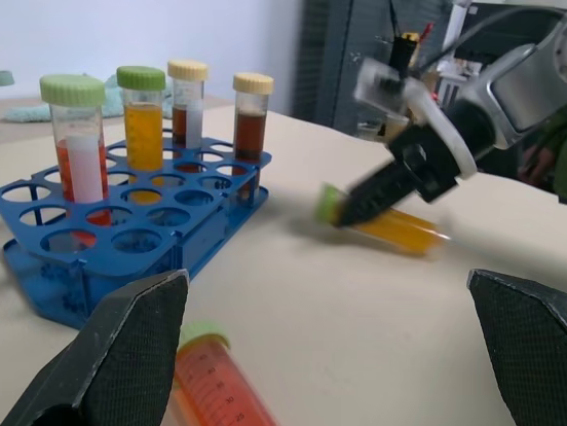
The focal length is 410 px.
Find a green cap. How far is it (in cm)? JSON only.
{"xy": [135, 77], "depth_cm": 28.5}
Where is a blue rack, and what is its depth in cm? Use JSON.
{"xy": [67, 259], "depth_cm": 20.8}
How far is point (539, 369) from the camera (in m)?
0.073
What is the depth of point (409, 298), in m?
0.295
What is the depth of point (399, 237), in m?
0.349
